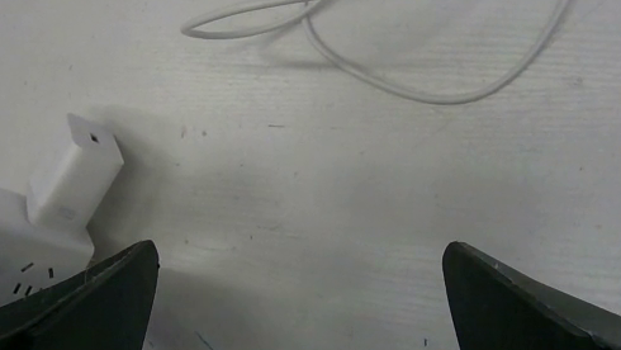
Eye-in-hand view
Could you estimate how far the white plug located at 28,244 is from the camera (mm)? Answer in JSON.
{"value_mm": 278}
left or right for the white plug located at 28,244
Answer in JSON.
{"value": "left"}
